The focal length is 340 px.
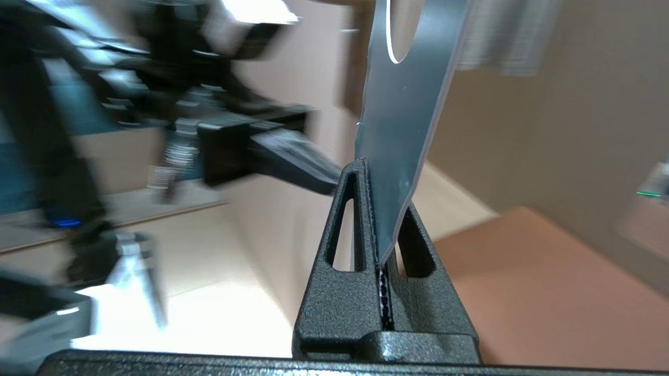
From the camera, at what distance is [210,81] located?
26.7cm

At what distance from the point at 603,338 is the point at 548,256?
0.18 metres

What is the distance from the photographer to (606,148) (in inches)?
27.33

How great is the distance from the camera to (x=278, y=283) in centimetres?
102.6

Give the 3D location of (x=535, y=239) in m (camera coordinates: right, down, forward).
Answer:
(0.443, 0.109, 0.746)

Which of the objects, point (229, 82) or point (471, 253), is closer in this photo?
point (229, 82)

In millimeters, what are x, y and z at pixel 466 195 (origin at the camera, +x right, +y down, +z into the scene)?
(389, 11, 1015)

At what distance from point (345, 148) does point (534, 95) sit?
1.812 feet

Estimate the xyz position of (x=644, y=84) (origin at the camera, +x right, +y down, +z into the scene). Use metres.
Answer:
(0.571, -0.200, 0.615)

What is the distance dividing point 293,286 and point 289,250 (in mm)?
116

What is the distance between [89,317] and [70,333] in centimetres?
2.0

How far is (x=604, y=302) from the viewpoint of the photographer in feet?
2.05

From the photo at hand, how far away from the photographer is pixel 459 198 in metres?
1.00

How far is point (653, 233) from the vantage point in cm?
67.4

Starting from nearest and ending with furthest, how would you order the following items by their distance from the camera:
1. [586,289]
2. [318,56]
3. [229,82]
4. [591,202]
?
[229,82]
[318,56]
[586,289]
[591,202]

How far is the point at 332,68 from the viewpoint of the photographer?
0.50m

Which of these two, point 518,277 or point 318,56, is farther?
point 518,277

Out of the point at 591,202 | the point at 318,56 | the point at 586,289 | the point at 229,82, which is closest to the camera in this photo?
the point at 229,82

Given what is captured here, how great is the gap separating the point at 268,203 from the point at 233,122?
710 mm

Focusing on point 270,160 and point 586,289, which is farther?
point 586,289

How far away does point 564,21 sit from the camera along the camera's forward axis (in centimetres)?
69.6

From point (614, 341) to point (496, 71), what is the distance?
0.64 m

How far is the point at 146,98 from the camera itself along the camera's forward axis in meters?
0.28
